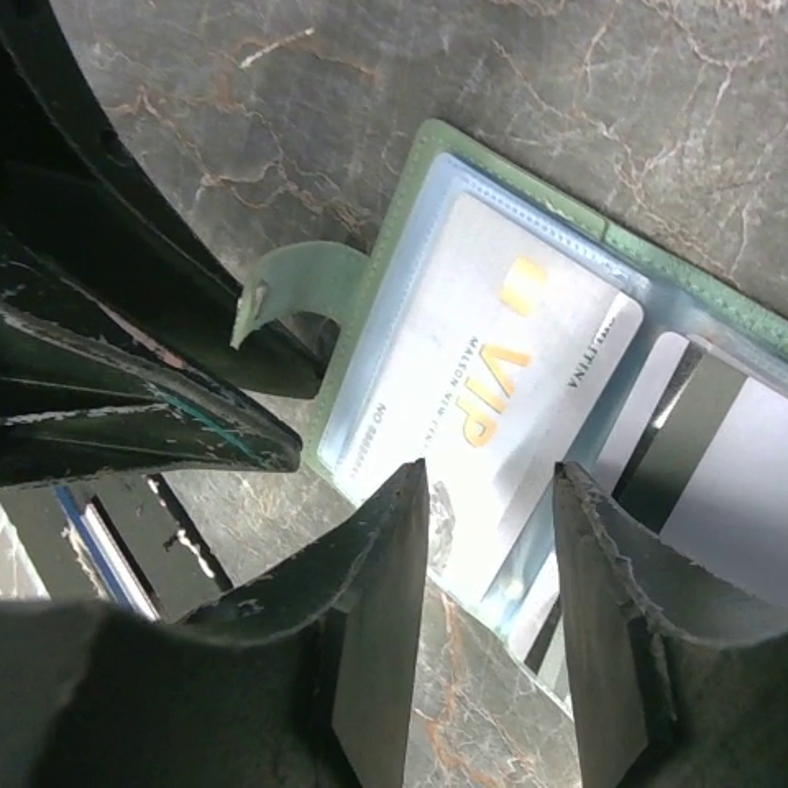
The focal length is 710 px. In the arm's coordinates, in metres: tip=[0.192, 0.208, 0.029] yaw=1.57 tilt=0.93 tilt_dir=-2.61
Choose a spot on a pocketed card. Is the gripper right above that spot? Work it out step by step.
Pocketed card: pixel (517, 327)
Going straight down, the gripper lands at: (520, 465)
Offset right in the picture ≈ -0.001 m
Offset up in the picture ≈ 0.031 m
Picture right, in the arm's axes = (cos(yaw), sin(yaw)) = (cos(1.57), sin(1.57)) = (0.001, 1.000)
Picture up, in the arm's axes = (-sin(yaw), cos(yaw)) = (-1.000, 0.001)
Move = offset right × picture right + offset up × picture up = -0.001 × (0.001, 1.000) + 0.031 × (-1.000, 0.001) = (-0.031, -0.001) m
Target = tip + move = (0.192, 0.208) + (-0.031, -0.001) = (0.161, 0.207) m
Distance to move = √((-0.031)² + (-0.001)²) = 0.031 m
Lined up (within 0.02 m)? 0.031 ≥ 0.02, so no
